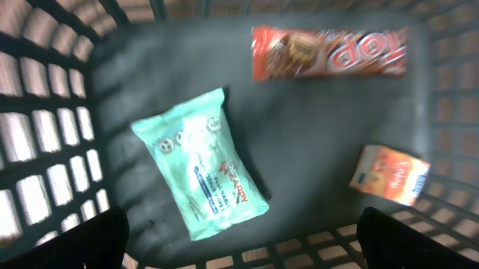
**Where would you grab the basket at [58, 174], its right or left side, to pull it out toward the nearest side edge of the image?**
left

**Trimming a strip off just one side edge, which side, right or left, would you crop to cut out the teal packet at [185, 135] but keep the small orange packet at [390, 176]?**
left

**If the wrist camera were aimed at the small orange packet at [390, 176], which way should it pan to aim at the teal packet at [185, 135], right or left?**
left

**Assuming grippers parked at each side edge of the image and the closer one picks things up, will the right gripper pick up the basket at [58, 174]?**
no

